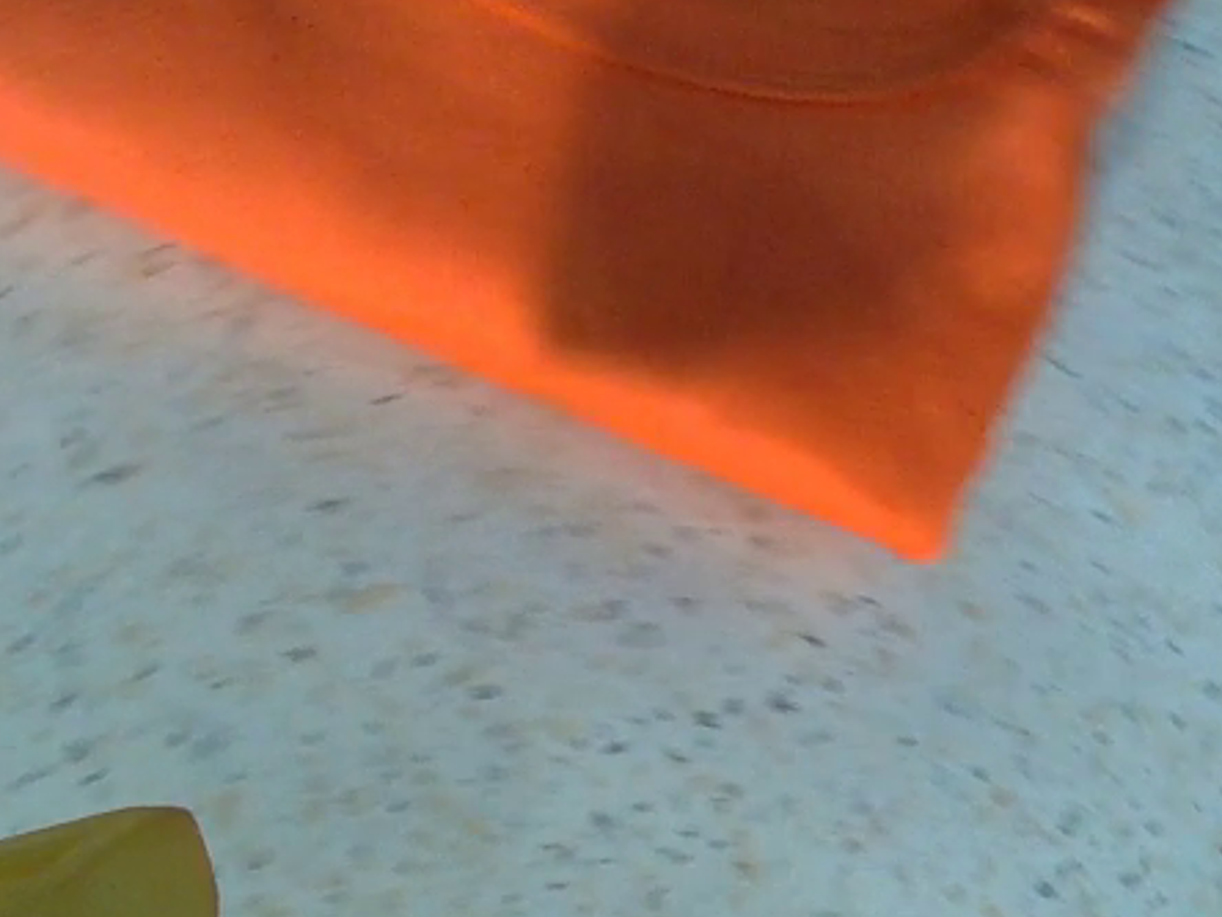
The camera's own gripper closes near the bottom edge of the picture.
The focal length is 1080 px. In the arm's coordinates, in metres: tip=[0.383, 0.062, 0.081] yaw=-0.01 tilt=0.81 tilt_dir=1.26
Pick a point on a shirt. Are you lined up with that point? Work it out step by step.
Shirt: at (612, 97)
Where the gripper would land if lowered straight down: (597, 844)
Gap right in the image: about -0.007 m
Gap up in the image: about 0.104 m
Image right, in the arm's axes = (cos(yaw), sin(yaw)) = (cos(-0.01), sin(-0.01)) = (1.000, -0.010)
Image up, in the arm's axes = (-sin(yaw), cos(yaw)) = (0.010, 1.000)
Move = gap right * image right + gap up * image up = -0.007 * (1.000, -0.010) + 0.104 * (0.010, 1.000) = (-0.006, 0.104) m
New position = tip + move = (0.383, 0.062) + (-0.006, 0.104) = (0.377, 0.166) m
Length of the move = sqrt((-0.006)^2 + 0.104^2) = 0.104 m
Lined up (within 0.02 m)? 0.104 >= 0.02, so no
